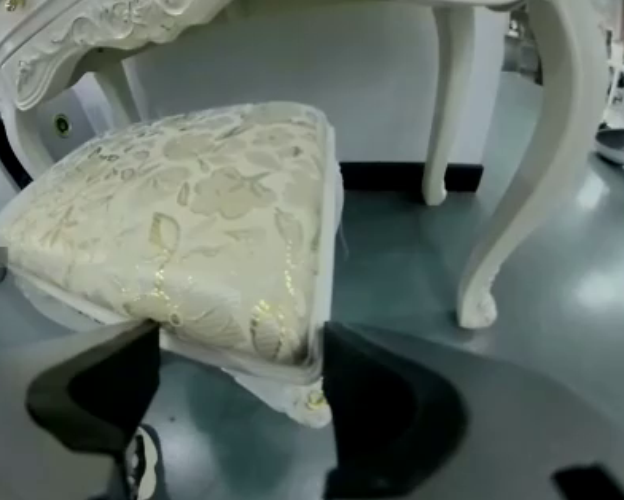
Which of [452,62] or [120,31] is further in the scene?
[452,62]

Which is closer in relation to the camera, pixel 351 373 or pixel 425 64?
pixel 351 373

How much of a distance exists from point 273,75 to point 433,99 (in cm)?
42.7

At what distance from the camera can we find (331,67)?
50.6 centimetres

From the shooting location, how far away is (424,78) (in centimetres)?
51.2

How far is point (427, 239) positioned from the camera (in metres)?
0.653

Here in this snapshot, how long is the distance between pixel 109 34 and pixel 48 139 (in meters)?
0.551

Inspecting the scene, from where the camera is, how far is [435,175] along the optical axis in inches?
24.91

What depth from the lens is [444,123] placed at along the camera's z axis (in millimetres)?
512

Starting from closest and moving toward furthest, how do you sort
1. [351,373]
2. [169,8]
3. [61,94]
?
[351,373], [169,8], [61,94]

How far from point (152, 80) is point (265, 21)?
40.0 cm

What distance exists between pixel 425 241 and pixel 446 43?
46.7 cm

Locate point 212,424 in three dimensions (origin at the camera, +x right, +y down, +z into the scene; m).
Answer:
(-0.156, 0.322, 0.376)

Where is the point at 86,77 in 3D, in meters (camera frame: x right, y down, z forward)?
(-0.684, -0.532, 0.414)

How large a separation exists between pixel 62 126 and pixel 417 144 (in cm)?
107.7

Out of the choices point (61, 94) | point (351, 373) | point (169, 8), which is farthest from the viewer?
point (61, 94)

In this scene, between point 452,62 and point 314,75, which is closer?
point 452,62

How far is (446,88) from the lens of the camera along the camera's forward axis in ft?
1.500

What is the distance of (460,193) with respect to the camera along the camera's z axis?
0.756 m

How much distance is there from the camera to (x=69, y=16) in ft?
0.342

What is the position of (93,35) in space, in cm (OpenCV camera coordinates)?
(-23.7, -24.2, 13.1)

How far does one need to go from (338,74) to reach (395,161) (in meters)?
0.312

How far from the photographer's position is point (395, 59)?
0.482 meters
